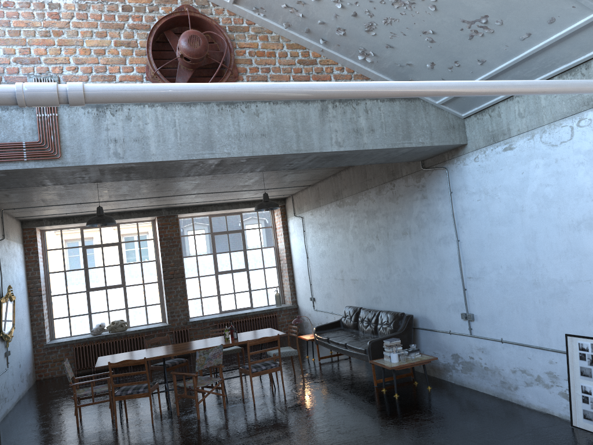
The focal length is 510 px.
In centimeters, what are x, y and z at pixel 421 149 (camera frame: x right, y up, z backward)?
(169, 99, -697)

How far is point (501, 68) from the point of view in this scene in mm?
5628

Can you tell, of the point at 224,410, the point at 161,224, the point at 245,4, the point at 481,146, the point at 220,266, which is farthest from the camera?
the point at 220,266

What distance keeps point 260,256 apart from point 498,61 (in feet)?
34.8

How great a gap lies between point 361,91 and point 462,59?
134 inches

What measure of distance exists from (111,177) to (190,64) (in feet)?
5.43

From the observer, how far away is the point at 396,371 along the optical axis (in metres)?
8.96

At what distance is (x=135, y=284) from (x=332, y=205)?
615cm

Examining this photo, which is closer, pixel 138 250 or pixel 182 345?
pixel 182 345

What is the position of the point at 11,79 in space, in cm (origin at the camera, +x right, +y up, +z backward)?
(-297, 149, -535)

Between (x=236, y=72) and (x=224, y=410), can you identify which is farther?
(x=224, y=410)

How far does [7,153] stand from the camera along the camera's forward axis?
5.15 meters

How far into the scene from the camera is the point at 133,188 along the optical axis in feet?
32.6

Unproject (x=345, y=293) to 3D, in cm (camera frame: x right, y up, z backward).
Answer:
(108, -157, -1135)

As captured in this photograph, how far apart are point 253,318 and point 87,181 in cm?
851

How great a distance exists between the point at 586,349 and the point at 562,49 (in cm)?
310

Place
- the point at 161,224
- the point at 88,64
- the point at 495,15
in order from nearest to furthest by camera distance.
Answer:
the point at 495,15, the point at 88,64, the point at 161,224

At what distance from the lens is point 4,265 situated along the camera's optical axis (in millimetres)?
10349

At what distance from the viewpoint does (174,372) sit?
788 cm

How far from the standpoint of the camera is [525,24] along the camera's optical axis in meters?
4.91

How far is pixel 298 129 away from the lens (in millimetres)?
6196

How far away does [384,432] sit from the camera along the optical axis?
20.0 feet

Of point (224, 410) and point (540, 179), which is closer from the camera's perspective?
point (540, 179)
